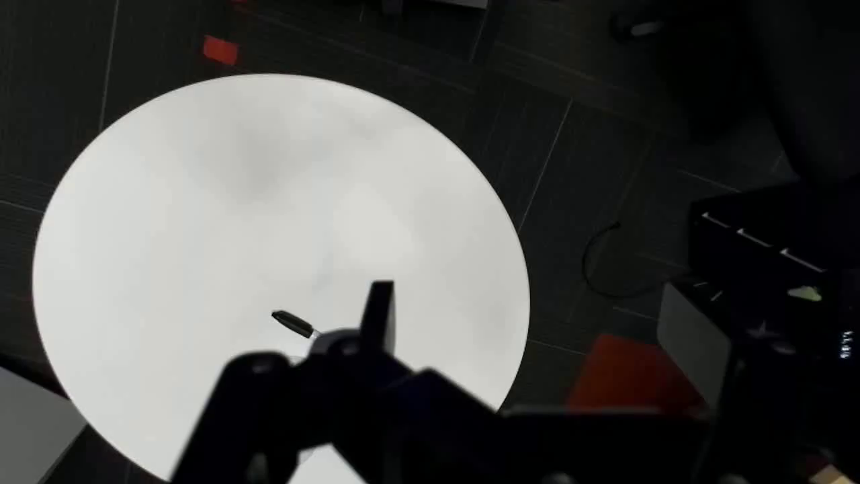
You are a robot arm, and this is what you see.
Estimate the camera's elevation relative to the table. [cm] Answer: 56.5
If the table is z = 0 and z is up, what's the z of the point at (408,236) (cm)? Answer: 0.0
